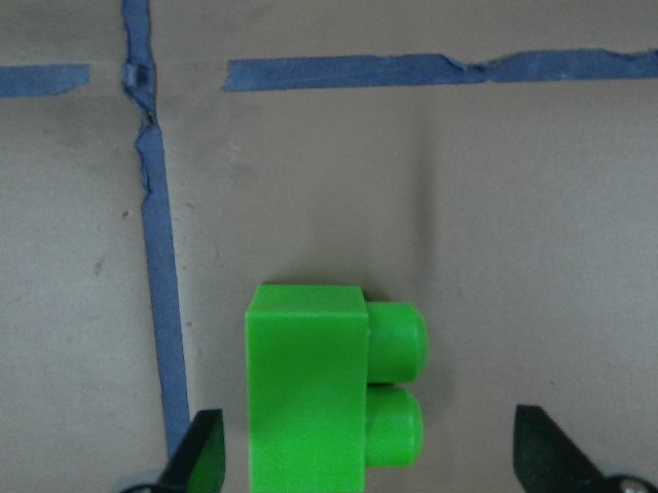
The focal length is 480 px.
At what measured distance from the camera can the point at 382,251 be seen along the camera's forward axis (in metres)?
0.173

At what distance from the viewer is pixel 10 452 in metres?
0.188

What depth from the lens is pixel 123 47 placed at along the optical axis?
0.158 metres

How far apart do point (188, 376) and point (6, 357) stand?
0.227ft

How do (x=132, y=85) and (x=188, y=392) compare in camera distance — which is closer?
(x=132, y=85)

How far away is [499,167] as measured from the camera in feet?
0.547

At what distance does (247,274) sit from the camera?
0.571ft

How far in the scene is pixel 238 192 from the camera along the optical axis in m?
0.168

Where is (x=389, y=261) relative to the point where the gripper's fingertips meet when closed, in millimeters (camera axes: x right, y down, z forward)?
(9, -53, 14)

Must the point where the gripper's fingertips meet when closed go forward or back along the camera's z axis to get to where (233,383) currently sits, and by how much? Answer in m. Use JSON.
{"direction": "forward", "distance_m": 0.023}

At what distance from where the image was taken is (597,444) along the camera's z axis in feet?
0.620

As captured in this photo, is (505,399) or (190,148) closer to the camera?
(190,148)

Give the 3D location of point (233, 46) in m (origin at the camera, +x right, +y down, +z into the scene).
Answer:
(-0.034, -0.065, 0.158)

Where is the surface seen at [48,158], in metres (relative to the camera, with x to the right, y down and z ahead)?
(-0.100, -0.029, 0.165)

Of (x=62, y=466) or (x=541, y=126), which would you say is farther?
(x=62, y=466)

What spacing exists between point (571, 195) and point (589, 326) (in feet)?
0.167

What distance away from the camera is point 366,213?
170mm

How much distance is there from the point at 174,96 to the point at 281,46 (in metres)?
0.040

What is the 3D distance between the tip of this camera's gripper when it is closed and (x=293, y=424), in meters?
0.026

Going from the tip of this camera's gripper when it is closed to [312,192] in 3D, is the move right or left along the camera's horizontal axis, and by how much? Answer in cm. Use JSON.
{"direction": "left", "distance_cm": 1.9}

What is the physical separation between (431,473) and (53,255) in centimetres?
16.7

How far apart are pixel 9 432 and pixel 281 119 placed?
0.163 m

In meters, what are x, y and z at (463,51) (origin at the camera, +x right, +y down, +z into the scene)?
(0.043, -0.064, 0.159)

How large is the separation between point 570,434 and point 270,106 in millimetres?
170

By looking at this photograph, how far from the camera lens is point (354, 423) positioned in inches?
5.98
